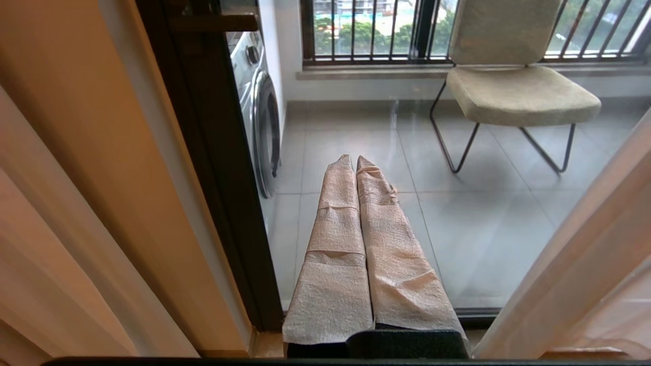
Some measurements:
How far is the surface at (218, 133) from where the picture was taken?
Looks like 0.606 meters.
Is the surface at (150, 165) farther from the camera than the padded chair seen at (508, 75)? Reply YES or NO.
NO
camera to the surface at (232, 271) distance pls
I'd estimate 0.881 meters.
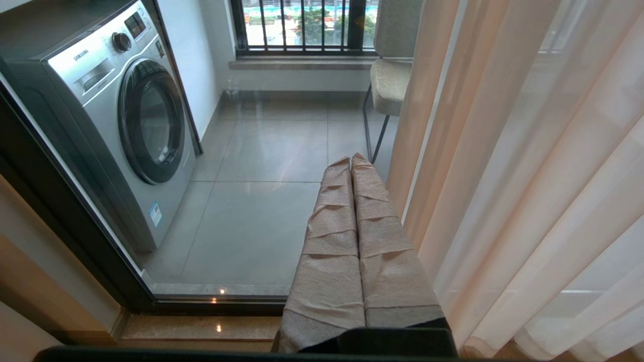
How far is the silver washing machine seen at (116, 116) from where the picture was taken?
Looks like 0.972 meters.
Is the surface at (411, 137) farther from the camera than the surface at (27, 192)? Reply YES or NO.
NO
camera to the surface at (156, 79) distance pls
I'd estimate 1.165 meters.
